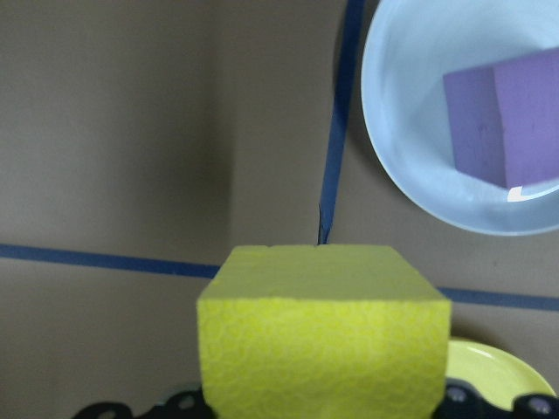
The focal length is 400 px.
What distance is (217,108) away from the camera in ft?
0.828

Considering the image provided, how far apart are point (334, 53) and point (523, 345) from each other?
0.243 metres

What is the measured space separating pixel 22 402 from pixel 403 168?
0.330 meters

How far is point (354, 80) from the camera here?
24.8 centimetres

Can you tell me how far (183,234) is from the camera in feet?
0.896

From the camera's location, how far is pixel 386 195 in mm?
265

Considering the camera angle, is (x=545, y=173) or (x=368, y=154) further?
(x=368, y=154)

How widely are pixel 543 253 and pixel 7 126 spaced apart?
0.363 meters

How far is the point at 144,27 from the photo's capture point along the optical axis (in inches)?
9.51

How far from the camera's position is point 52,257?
27.7 cm

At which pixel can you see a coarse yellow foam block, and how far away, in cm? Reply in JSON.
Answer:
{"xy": [323, 336], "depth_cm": 10.7}

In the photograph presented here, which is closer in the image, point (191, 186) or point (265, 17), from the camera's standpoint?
point (265, 17)

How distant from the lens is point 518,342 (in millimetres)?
289

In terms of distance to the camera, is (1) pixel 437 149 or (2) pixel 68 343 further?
(2) pixel 68 343

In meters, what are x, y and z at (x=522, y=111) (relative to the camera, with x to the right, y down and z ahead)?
(0.114, -0.046, 0.191)

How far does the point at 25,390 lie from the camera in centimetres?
30.4

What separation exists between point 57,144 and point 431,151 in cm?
23.9

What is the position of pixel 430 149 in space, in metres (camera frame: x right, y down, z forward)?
(0.092, -0.037, 0.254)
